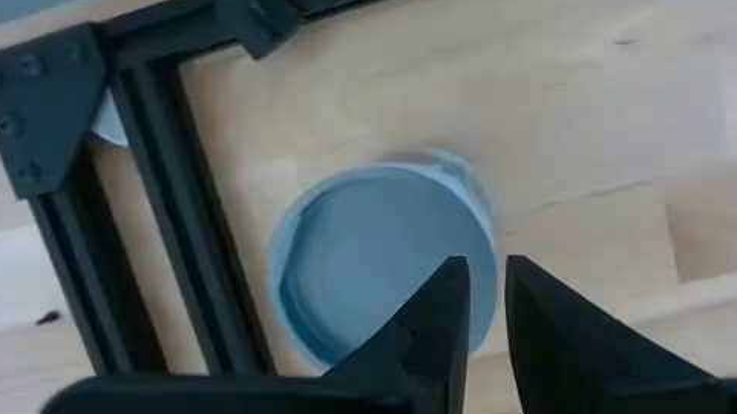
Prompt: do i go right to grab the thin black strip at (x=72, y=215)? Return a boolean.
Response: False

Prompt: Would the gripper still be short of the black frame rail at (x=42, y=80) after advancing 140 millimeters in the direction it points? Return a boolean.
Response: False

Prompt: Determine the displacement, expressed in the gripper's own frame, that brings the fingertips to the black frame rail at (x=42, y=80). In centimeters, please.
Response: The TCP reaches the black frame rail at (x=42, y=80) after a tool-frame translation of 16.7 centimeters to the left, 3.0 centimeters up and 10.1 centimeters forward.

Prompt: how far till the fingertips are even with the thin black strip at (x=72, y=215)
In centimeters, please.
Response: Along the tool axis, the thin black strip at (x=72, y=215) sits beyond the tool tip by 9.5 centimeters.

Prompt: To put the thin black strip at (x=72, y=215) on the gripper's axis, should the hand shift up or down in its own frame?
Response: In the gripper's own frame, pointing straight at the thin black strip at (x=72, y=215) requires the gripper to move down.

